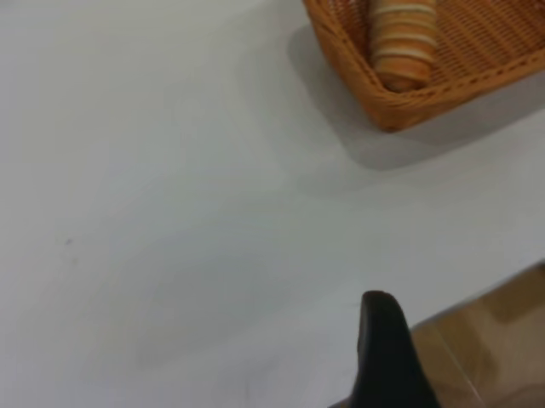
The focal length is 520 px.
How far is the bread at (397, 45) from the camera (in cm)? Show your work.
Real size ~ 6.3 cm
Endpoints: (370, 45), (437, 45)
Size in the image = 437 - 370 = 67 px
Depth = focal length * real size / size in the image = 520 * 6.3 / 67 = 48.9 cm
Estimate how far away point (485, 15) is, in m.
0.566
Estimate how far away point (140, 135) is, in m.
0.523
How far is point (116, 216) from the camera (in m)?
0.480
